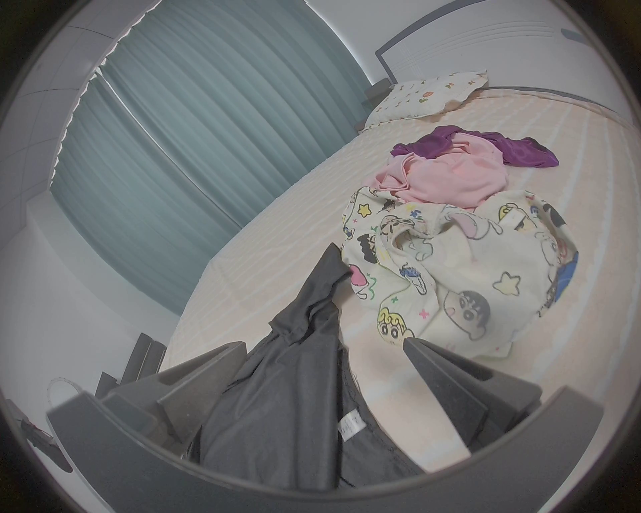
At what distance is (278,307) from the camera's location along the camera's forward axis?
32.6 centimetres

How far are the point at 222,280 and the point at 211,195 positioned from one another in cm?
102.9

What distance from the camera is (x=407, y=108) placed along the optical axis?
56.7cm

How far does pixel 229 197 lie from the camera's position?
1359 millimetres

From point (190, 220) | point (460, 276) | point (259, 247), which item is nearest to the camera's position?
point (460, 276)

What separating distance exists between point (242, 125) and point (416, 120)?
122.7cm

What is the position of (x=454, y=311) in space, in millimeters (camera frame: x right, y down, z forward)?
(110, 44, 116)

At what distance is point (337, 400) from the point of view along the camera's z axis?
0.149 m

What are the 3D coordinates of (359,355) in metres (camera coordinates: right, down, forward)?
(0.045, 0.111, 0.177)

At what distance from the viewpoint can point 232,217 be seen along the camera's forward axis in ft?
4.764

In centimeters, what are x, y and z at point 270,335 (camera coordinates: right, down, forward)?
(-8.1, 13.0, 26.7)

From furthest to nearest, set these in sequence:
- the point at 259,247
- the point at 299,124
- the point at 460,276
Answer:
the point at 299,124 → the point at 259,247 → the point at 460,276

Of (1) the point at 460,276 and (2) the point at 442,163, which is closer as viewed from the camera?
(1) the point at 460,276

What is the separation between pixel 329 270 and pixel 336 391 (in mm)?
145

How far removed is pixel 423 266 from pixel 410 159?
0.539 ft

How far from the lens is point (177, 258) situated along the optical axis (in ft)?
4.989

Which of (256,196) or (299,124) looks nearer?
(299,124)

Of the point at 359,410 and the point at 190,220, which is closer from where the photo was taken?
the point at 359,410

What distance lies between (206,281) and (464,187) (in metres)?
1.119

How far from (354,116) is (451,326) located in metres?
1.712

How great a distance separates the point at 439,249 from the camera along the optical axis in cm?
14.0

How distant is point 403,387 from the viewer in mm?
129

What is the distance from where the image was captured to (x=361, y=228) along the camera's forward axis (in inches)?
9.98
